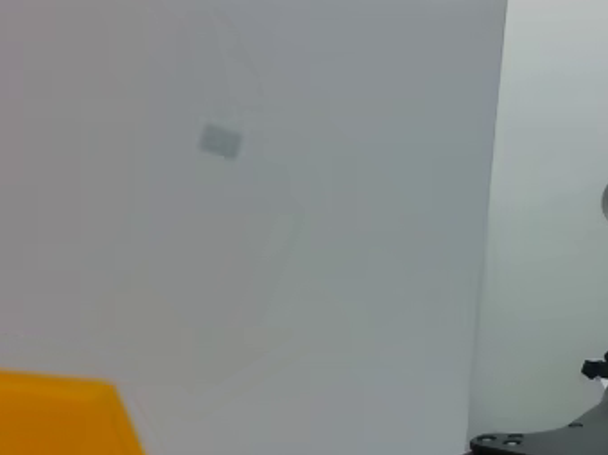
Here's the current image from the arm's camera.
**Tell me the distance from the viewpoint to the spot at (325,257). (in cm)**
83.3

**camera to the spot at (569,233) distance pls
(in cm)**
280.8

**Give me the depth of the spot at (112,316). (in cm)**
86.3

**Estimate the distance between the camera and the spot at (497,389). (in cm)**
286.5

**depth from camera for the spot at (275,244)
(in cm)**
83.9

